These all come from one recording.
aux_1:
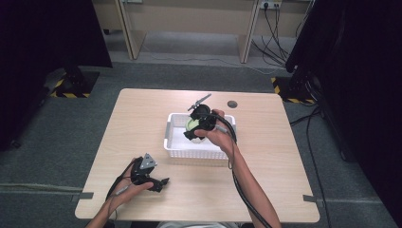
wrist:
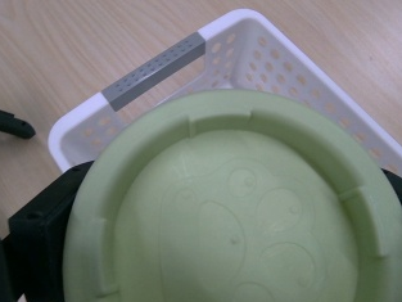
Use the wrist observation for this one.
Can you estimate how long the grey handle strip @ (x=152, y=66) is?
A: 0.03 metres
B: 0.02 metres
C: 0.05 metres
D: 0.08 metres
D
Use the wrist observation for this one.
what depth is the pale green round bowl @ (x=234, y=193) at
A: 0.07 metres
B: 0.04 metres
A
